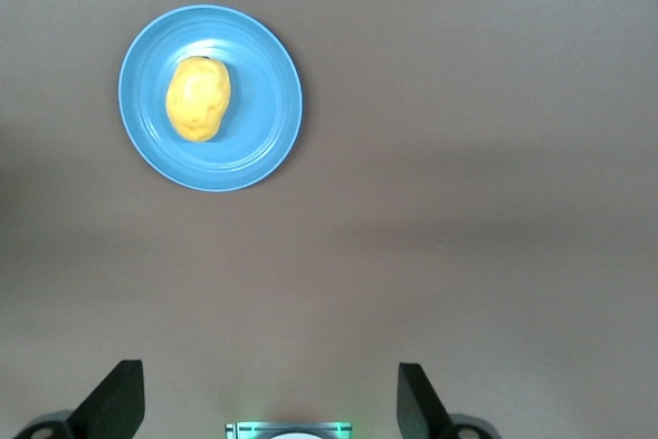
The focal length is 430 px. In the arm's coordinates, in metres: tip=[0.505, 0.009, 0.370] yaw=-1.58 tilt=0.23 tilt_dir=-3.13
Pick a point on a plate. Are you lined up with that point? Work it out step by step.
Plate: pixel (268, 122)
Spot straight below the gripper: (289, 158)
Gap right in the image ≈ -0.023 m
Gap up in the image ≈ 0.045 m
Image right, in the arm's axes = (cos(yaw), sin(yaw)) = (cos(-1.58), sin(-1.58)) = (-0.009, -1.000)
Image up, in the arm's axes = (-sin(yaw), cos(yaw)) = (1.000, -0.009)
Move = gap right * image right + gap up * image up = -0.023 * (-0.009, -1.000) + 0.045 * (1.000, -0.009) = (0.045, 0.023) m
Target = tip + move = (0.505, 0.009) + (0.045, 0.023) = (0.550, 0.032) m
Length of the move = sqrt(0.045^2 + 0.023^2) = 0.051 m
Lined up (within 0.02 m)? 0.051 >= 0.02, so no
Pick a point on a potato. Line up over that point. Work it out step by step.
Potato: pixel (199, 99)
Spot straight below the gripper: (289, 158)
Gap right in the image ≈ -0.091 m
Gap up in the image ≈ 0.074 m
Image right, in the arm's axes = (cos(yaw), sin(yaw)) = (cos(-1.58), sin(-1.58)) = (-0.009, -1.000)
Image up, in the arm's axes = (-sin(yaw), cos(yaw)) = (1.000, -0.009)
Move = gap right * image right + gap up * image up = -0.091 * (-0.009, -1.000) + 0.074 * (1.000, -0.009) = (0.075, 0.090) m
Target = tip + move = (0.505, 0.009) + (0.075, 0.090) = (0.580, 0.099) m
Length of the move = sqrt(0.075^2 + 0.090^2) = 0.117 m
Lined up to begin with (within 0.02 m)? 0.117 >= 0.02, so no
